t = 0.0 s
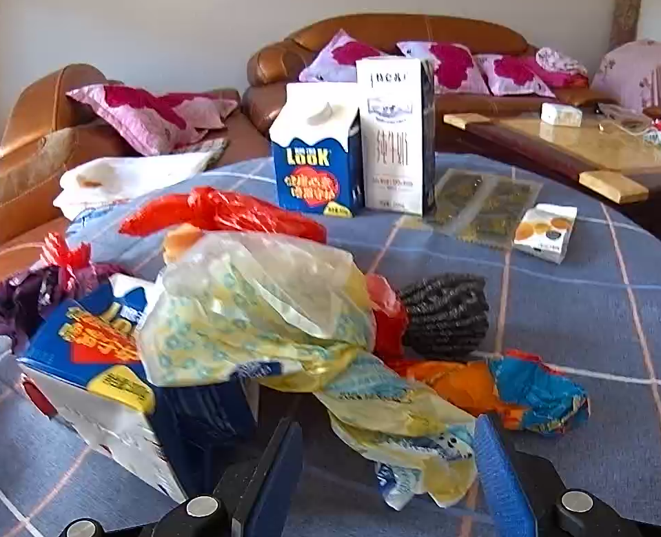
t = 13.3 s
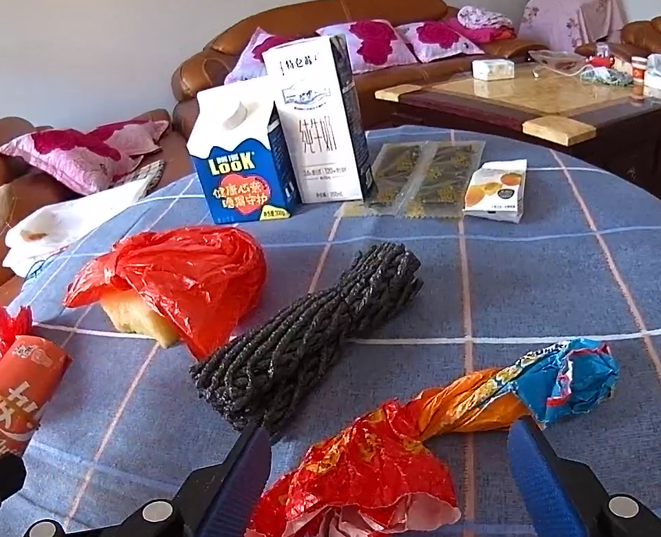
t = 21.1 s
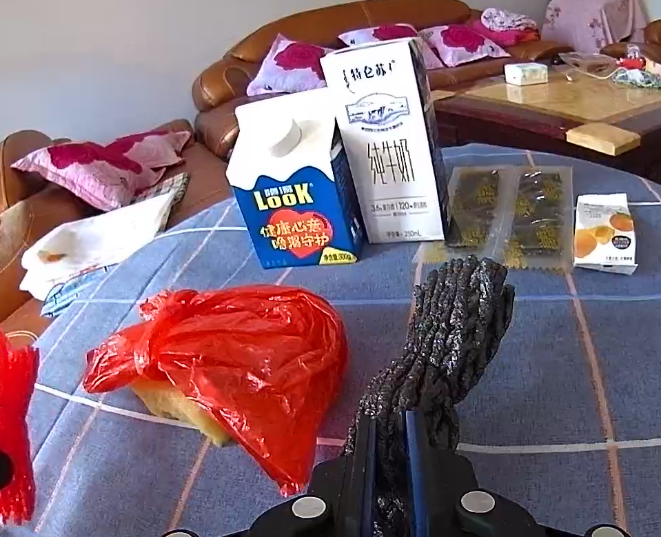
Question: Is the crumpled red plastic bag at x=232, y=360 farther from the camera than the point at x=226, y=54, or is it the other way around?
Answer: The point at x=226, y=54.

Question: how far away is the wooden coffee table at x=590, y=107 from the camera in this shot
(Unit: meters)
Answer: 0.998 metres.

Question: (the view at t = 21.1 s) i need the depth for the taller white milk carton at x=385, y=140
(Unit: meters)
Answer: 0.244 metres.

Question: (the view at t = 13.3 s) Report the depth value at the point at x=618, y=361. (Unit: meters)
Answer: 0.153 metres.

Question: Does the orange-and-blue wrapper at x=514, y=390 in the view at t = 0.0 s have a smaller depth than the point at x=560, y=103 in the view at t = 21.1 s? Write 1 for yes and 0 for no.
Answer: 1

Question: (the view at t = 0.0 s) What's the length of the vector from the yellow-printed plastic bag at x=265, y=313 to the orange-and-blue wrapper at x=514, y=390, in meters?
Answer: 0.103 metres.

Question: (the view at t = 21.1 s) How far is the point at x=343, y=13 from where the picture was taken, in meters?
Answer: 2.267 metres.

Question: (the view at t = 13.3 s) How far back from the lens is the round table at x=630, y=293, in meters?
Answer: 0.183 metres.

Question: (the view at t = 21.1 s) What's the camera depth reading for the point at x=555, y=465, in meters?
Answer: 0.129 metres.

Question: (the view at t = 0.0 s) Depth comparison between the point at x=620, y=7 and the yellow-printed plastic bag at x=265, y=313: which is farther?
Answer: The point at x=620, y=7.

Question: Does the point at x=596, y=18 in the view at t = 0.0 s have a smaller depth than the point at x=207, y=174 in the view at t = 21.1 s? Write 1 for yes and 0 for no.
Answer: 0

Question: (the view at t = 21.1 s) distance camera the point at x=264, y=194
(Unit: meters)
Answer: 0.265 metres.

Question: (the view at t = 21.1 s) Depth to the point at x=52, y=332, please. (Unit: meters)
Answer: 0.296 metres.

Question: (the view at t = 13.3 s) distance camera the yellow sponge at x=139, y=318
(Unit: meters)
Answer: 0.233 metres.

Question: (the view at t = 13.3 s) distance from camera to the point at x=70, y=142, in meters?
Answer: 1.282 metres.

